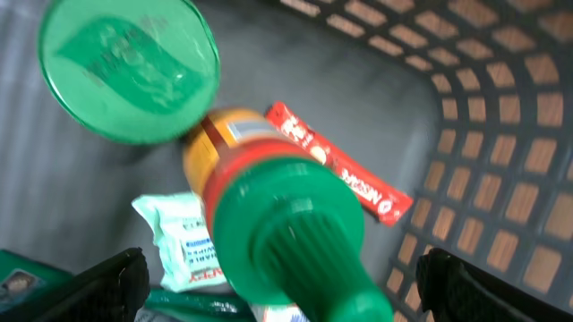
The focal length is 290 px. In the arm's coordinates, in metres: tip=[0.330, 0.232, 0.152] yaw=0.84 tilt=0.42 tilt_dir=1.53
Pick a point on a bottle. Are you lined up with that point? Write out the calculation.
Bottle: pixel (285, 218)
Going straight down, the gripper lands at: (284, 264)
Error right in the image ~ -0.001 m
Error up in the image ~ 0.016 m
Image right, in the arm's axes = (cos(yaw), sin(yaw)) = (cos(0.84), sin(0.84)) = (0.667, 0.745)
Image up, in the arm's axes = (-sin(yaw), cos(yaw)) = (-0.745, 0.667)
Move = error right * image right + error up * image up = -0.001 * (0.667, 0.745) + 0.016 * (-0.745, 0.667) = (-0.013, 0.010) m
Goal = tip + move = (0.330, 0.232) + (-0.013, 0.010) = (0.317, 0.242) m
Distance to move = sqrt((-0.013)**2 + 0.010**2) = 0.016 m
Lined up (within 0.02 m)? 0.016 < 0.02, so yes
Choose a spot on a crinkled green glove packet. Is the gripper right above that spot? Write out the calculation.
Crinkled green glove packet: pixel (172, 213)
Going straight down, the gripper lands at: (284, 264)
Error right in the image ~ -0.039 m
Error up in the image ~ -0.019 m, after correcting for the viewing angle (in raw pixels, the point is above the landing spot)
Image right, in the arm's axes = (cos(yaw), sin(yaw)) = (cos(0.84), sin(0.84)) = (0.667, 0.745)
Image up, in the arm's axes = (-sin(yaw), cos(yaw)) = (-0.745, 0.667)
Move = error right * image right + error up * image up = -0.039 * (0.667, 0.745) + (-0.019) * (-0.745, 0.667) = (-0.012, -0.042) m
Goal = tip + move = (0.330, 0.232) + (-0.012, -0.042) = (0.318, 0.190) m
Distance to move = sqrt((-0.012)**2 + (-0.042)**2) = 0.044 m
Lined up (within 0.02 m)? 0.044 >= 0.02, so no
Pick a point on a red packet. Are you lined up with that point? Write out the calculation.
Red packet: pixel (387, 201)
Going straight down, the gripper lands at: (284, 264)
Error right in the image ~ 0.136 m
Error up in the image ~ -0.032 m, after correcting for the viewing angle (in raw pixels, the point is above the landing spot)
Image right, in the arm's axes = (cos(yaw), sin(yaw)) = (cos(0.84), sin(0.84)) = (0.667, 0.745)
Image up, in the arm's axes = (-sin(yaw), cos(yaw)) = (-0.745, 0.667)
Move = error right * image right + error up * image up = 0.136 * (0.667, 0.745) + (-0.032) * (-0.745, 0.667) = (0.115, 0.080) m
Goal = tip + move = (0.330, 0.232) + (0.115, 0.080) = (0.445, 0.312) m
Distance to move = sqrt(0.115**2 + 0.080**2) = 0.140 m
Lined up (within 0.02 m)? 0.140 >= 0.02, so no
